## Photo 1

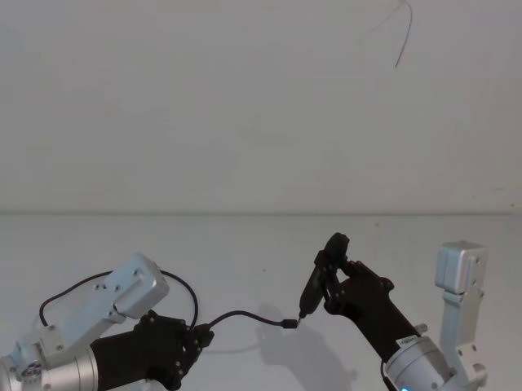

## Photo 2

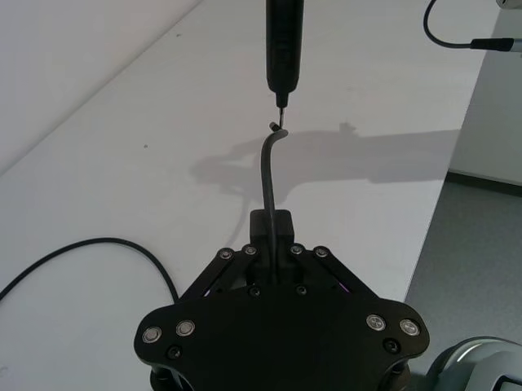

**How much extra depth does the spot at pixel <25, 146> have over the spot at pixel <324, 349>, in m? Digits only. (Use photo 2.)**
0.332

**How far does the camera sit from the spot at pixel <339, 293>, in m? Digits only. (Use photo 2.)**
0.111

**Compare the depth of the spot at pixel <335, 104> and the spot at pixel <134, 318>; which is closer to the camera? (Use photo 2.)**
spot at pixel <134, 318>

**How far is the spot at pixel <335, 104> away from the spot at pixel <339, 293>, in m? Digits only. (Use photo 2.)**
0.347

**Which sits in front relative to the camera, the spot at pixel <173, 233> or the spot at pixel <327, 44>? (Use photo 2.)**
spot at pixel <173, 233>

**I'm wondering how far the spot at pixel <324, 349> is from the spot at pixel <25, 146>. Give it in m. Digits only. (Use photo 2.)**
0.482

